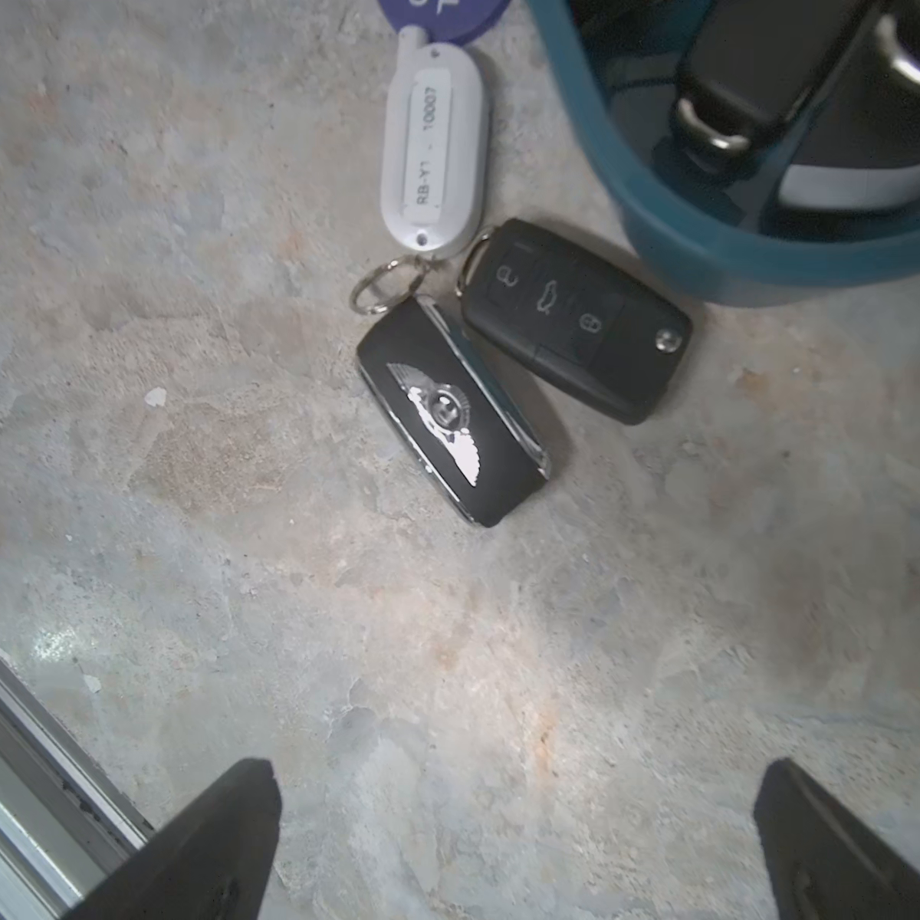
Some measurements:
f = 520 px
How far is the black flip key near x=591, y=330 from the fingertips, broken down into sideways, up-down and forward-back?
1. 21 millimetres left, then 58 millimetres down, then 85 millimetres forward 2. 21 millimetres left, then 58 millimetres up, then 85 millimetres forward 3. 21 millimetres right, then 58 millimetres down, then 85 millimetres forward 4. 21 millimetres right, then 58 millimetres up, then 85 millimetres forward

4

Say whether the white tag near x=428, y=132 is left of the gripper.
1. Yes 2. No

1

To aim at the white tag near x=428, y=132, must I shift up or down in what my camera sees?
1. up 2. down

1

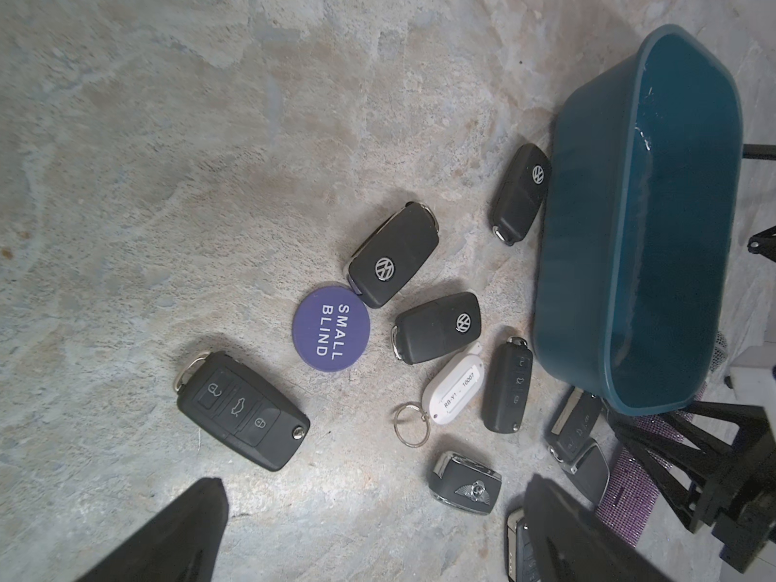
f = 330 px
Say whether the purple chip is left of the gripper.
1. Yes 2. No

1

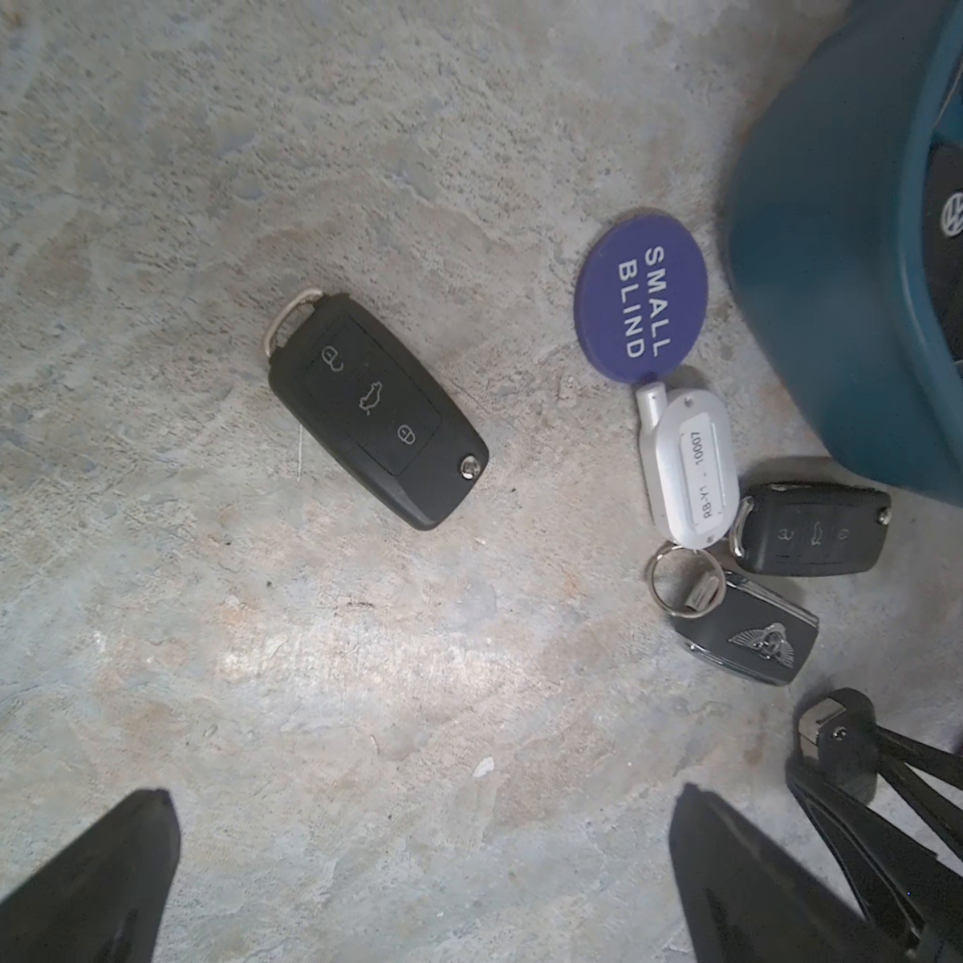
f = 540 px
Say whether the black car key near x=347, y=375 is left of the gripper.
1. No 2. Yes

2

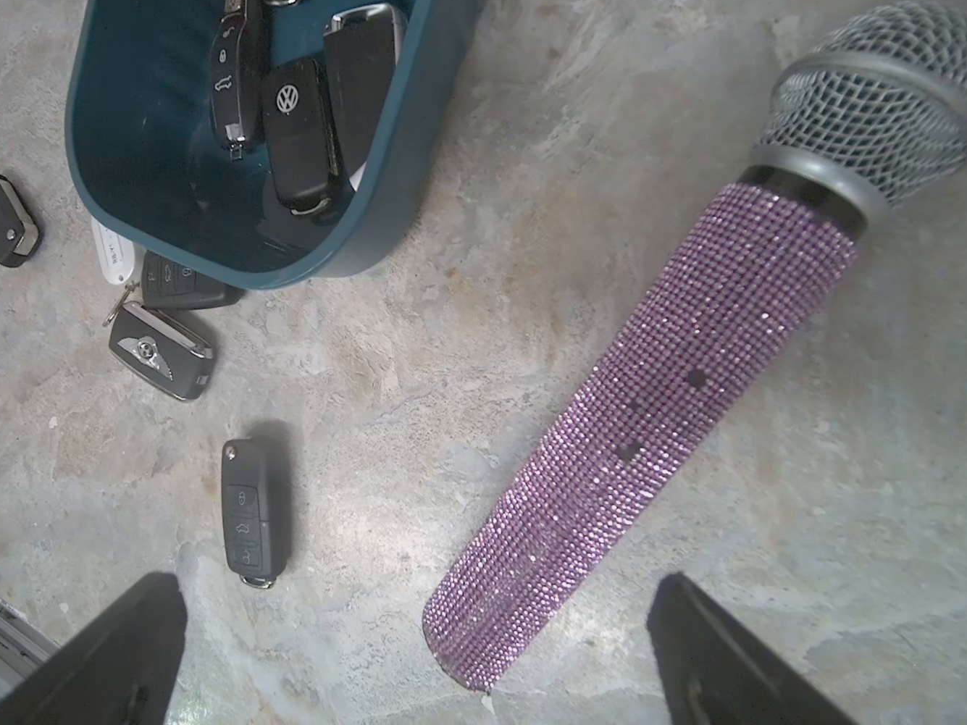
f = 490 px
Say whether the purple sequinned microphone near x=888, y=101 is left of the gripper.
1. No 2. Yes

1

